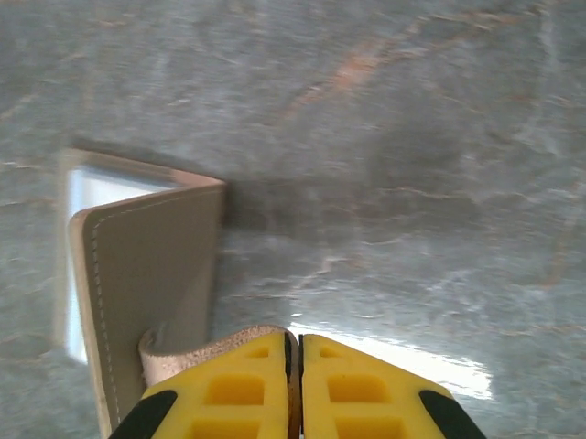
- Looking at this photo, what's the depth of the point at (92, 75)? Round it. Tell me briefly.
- Somewhere near 16cm.
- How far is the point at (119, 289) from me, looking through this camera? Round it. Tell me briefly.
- Maybe 9cm.
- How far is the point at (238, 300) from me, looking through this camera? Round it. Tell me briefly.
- Maybe 16cm.
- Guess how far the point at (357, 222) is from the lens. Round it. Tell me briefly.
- Looks like 14cm.
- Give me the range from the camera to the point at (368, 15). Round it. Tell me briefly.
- Close to 13cm.
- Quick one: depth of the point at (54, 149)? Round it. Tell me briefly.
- Roughly 18cm.
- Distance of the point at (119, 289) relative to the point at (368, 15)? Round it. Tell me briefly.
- Around 12cm, point to point.
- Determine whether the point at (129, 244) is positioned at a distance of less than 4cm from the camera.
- nope
